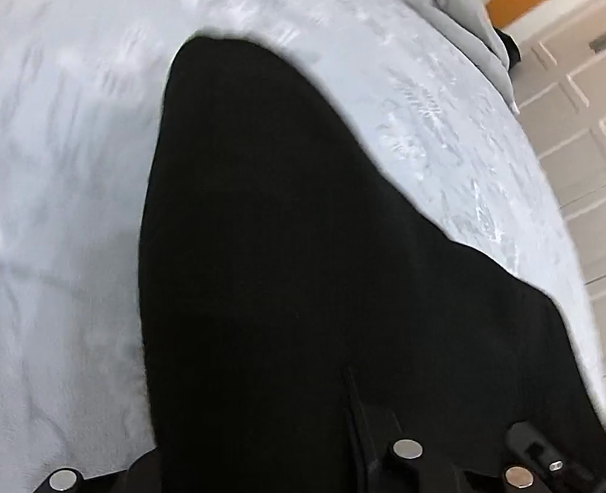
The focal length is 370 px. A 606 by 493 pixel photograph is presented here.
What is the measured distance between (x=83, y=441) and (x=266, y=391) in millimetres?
71

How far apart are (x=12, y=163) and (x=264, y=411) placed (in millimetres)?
144

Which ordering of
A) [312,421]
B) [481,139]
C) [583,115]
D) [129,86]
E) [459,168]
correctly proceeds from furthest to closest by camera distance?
[583,115] > [481,139] > [459,168] > [129,86] > [312,421]

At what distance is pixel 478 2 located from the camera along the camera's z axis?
1.028 meters

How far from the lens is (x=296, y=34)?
0.328 metres

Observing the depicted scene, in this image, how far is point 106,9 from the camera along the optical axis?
19.1 centimetres

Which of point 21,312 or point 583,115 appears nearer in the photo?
point 21,312

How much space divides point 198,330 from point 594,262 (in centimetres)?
173.3

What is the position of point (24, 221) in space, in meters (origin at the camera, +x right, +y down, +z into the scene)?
(-0.109, -0.013, 0.117)

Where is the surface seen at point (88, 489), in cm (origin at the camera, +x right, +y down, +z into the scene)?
(-4.9, 5.3, 6.0)

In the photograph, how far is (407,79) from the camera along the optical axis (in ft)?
1.559

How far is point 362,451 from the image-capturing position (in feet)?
0.259

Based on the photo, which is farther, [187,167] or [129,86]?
[129,86]

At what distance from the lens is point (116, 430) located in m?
0.108

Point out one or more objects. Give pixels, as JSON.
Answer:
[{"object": "black pants", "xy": [291, 275]}]

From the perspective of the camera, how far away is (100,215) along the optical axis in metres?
0.139

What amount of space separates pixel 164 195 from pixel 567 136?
2.071m

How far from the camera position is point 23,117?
0.431 ft
